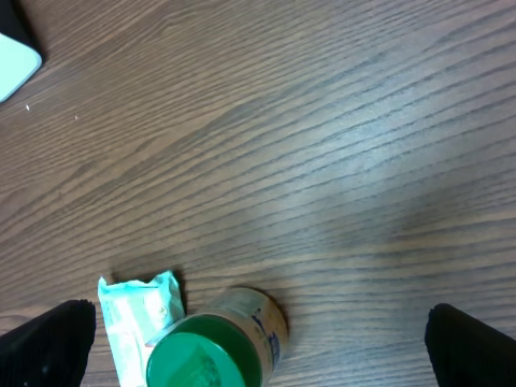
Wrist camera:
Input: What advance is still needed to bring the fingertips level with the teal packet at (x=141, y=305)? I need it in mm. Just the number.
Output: 139
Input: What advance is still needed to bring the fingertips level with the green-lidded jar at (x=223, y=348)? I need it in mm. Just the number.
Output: 64
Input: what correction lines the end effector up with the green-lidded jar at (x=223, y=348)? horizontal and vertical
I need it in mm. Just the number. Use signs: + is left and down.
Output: (21, 84)
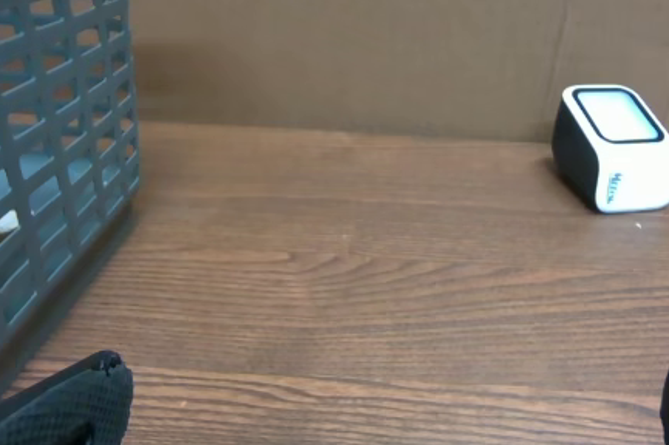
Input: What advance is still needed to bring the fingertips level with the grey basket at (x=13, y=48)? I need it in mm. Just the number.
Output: 178
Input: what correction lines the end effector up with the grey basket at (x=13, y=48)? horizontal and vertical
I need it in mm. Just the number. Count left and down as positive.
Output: (182, -33)
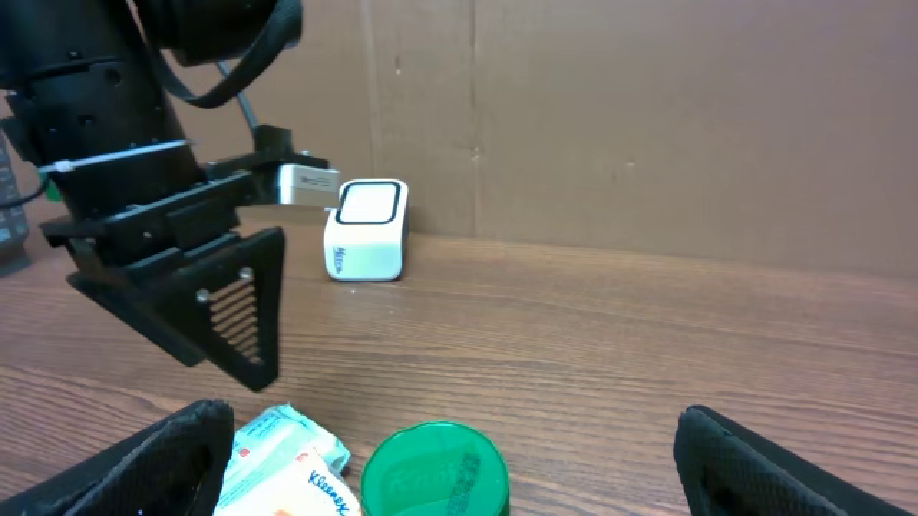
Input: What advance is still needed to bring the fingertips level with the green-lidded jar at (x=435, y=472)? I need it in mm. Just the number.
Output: 77
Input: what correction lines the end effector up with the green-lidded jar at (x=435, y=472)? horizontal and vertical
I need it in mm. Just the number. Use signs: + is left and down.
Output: (9, 103)
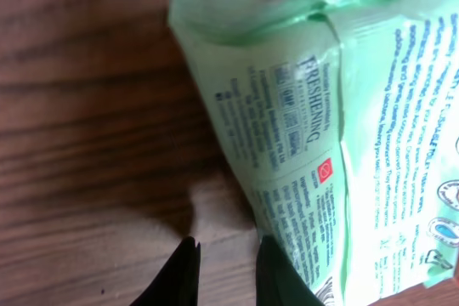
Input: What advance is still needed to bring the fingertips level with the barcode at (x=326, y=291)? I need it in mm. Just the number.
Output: 9
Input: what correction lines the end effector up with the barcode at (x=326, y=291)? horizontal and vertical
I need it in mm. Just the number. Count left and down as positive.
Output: (-45, 33)
